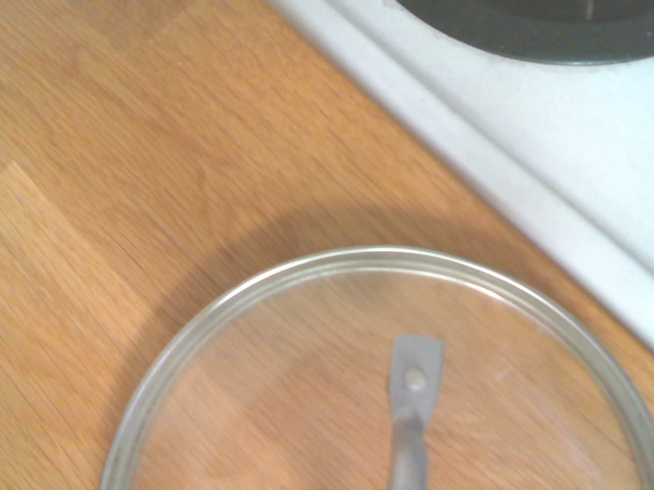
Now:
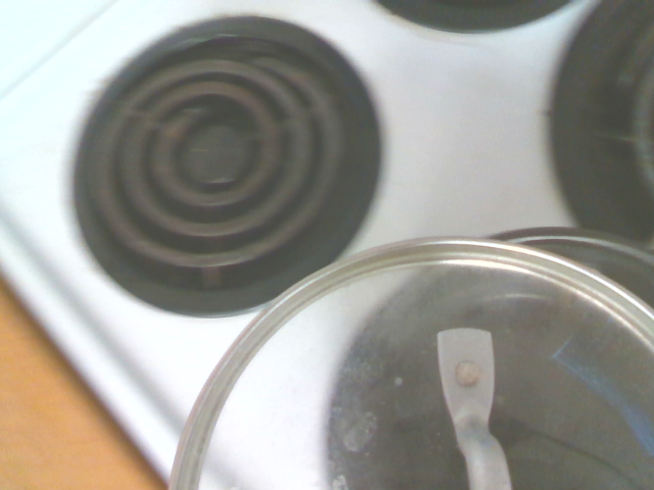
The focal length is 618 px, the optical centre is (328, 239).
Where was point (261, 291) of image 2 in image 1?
out of view
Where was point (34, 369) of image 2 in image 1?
[347, 124]
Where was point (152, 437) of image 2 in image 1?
[542, 225]
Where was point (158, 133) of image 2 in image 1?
out of view
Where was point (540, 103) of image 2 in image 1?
out of view
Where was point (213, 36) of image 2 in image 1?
out of view
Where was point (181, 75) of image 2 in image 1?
out of view
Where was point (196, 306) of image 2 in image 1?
[577, 45]
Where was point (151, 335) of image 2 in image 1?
[505, 90]
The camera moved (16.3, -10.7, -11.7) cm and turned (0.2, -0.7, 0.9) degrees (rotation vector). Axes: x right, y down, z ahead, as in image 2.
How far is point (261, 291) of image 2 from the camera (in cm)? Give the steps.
In image 1: out of view, so can't triangulate
Estimated depth: about 34.0 cm
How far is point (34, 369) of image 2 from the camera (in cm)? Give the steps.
In image 1: (347, 124)
Lens distortion: small
Corrected for the turn = (347, 124) rotated by (-0.2, 0.7, -0.9) degrees = (353, 126)
Parallax in x = 353 - 34 = 319 px
Pixels from centre = 353 - 328 = 25 px
Depth = (focal length * move right - pixels from centre * move ahead) / parallax = (618 * 16.3 - 25 * (-11.7)) / 319 = (10073.4 - (-292.5)) / 319 = 10365.9 / 319 = 32.5 cm
